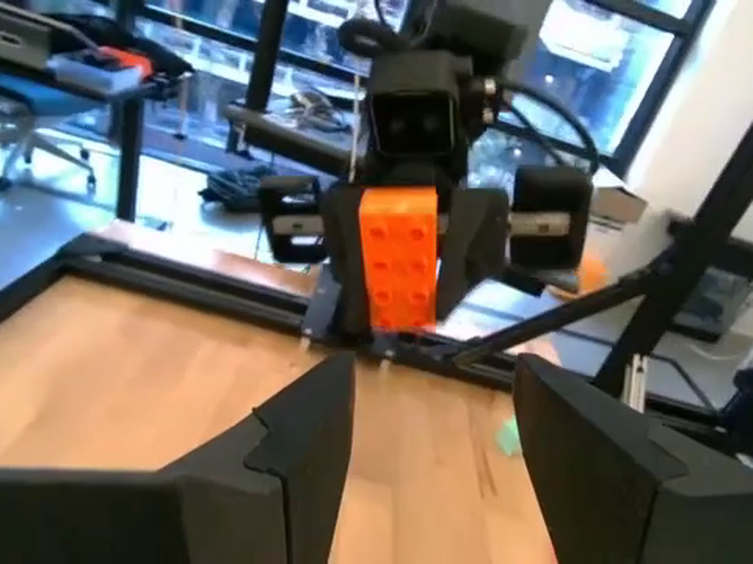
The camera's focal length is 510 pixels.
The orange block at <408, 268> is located 0.128 m from the end effector's fingertips.
